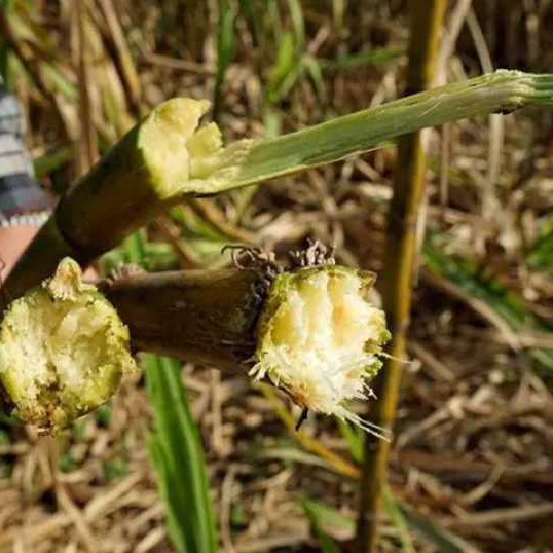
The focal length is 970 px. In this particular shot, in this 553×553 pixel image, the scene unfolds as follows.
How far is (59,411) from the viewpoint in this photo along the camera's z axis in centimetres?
34

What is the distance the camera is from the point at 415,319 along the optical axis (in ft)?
4.44

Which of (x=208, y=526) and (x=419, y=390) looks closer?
(x=208, y=526)

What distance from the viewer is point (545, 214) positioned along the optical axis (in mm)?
1484

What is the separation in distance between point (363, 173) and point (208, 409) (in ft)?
1.48

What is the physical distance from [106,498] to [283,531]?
213 millimetres

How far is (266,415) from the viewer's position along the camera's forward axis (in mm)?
1253

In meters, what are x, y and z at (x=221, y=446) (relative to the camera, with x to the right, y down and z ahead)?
(-0.07, 0.21, 1.21)

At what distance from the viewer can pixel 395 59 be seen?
4.64ft

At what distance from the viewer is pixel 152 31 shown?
1.52 meters

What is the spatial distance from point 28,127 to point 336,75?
460 millimetres

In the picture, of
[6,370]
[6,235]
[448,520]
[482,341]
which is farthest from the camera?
[482,341]

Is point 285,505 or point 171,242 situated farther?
point 285,505

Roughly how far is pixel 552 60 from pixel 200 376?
0.77 metres

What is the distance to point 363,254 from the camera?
4.44 ft

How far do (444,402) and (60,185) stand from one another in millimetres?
550

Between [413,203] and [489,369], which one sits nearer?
[413,203]

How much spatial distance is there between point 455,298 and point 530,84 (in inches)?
40.3

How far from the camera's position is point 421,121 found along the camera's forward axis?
33 cm

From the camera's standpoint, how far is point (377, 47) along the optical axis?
154 cm

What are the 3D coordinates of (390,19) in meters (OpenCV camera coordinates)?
(0.18, -0.42, 1.57)

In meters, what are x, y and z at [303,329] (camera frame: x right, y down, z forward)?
(0.01, 0.02, 0.33)

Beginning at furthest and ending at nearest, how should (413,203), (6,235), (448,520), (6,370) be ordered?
(448,520)
(6,235)
(413,203)
(6,370)
